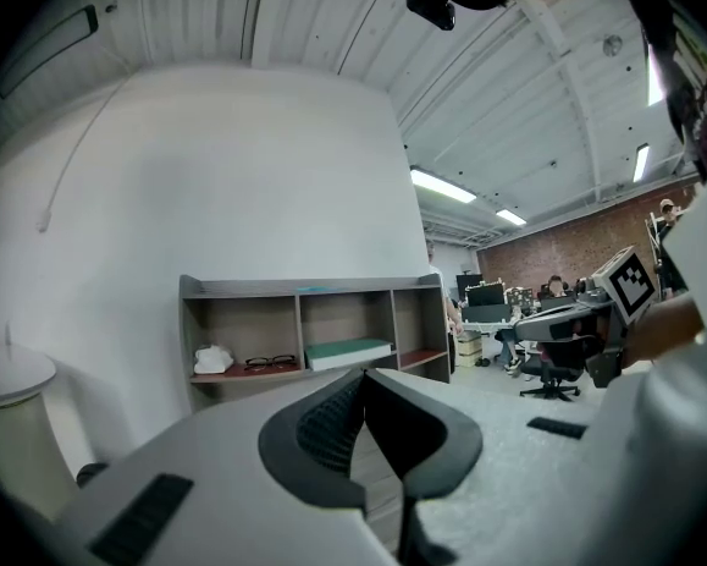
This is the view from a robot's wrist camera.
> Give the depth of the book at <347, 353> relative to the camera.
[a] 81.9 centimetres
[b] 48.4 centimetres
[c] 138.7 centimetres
b
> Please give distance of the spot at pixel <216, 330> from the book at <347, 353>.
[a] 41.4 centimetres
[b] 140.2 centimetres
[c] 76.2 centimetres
a
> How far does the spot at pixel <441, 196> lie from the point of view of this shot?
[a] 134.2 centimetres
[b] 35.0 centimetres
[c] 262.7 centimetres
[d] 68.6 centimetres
c
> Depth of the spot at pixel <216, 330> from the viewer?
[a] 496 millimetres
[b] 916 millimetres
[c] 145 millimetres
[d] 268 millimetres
a
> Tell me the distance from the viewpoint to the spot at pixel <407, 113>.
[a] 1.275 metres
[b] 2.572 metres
a
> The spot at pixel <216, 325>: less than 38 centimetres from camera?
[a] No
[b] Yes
a
